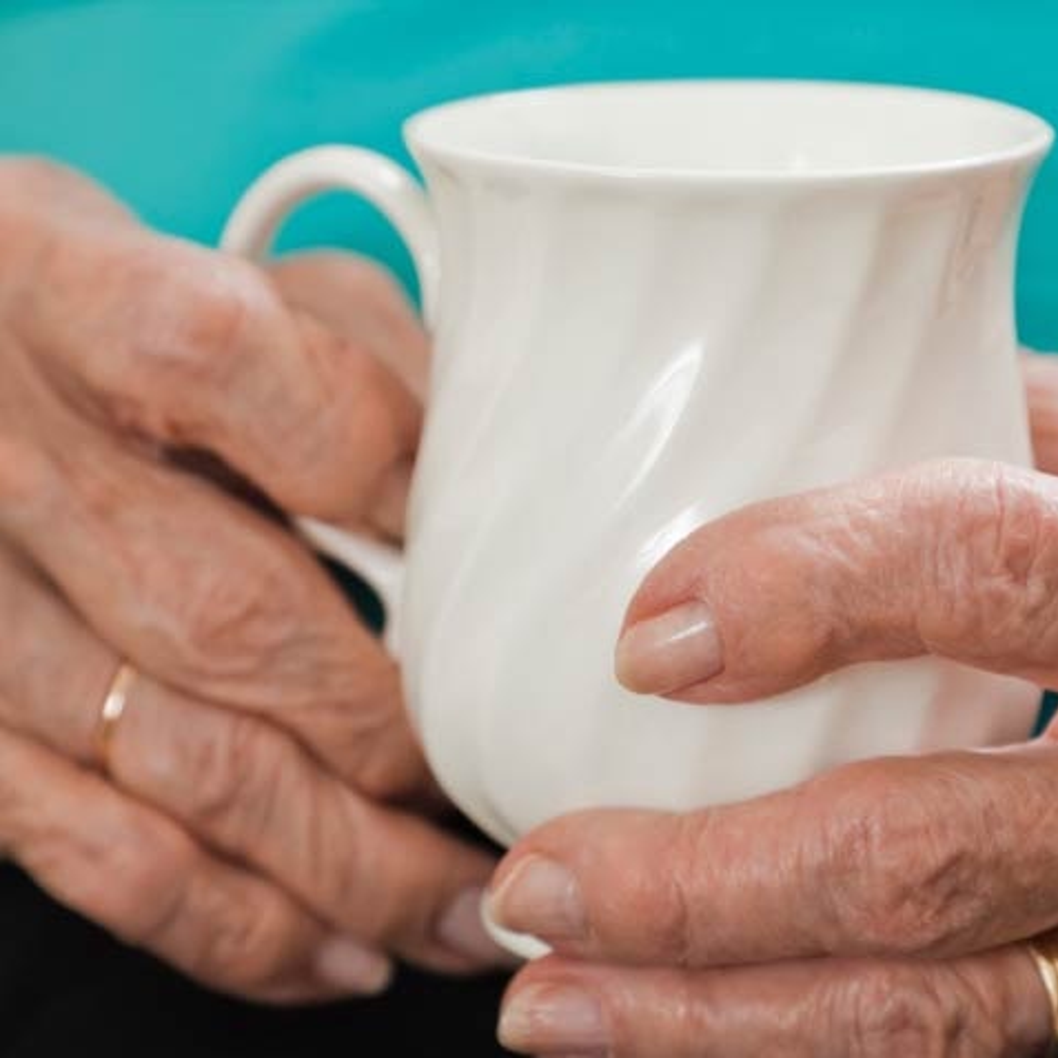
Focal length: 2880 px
Query: Out of the mug rim located at <726, 176> and the gold ring located at <114, 713>, which is closer in?
Result: the mug rim
Query: The white mug located at <675, 402> is how far from the camera (centimeters)? No need to be exact.
Result: about 33 cm
Query: What distance separates the white mug located at <675, 402> from the mug handle located at <418, 240> (centimeters)? No need to be exact.
Result: about 6 cm
Query: Am I right that the mug handle located at <418, 240> is closer to the camera than the surface at <329, 222>, or not? True or false?
Result: true
Query: hey which is further back, the surface at <165, 506> or the surface at <682, 529>
Result: the surface at <165, 506>
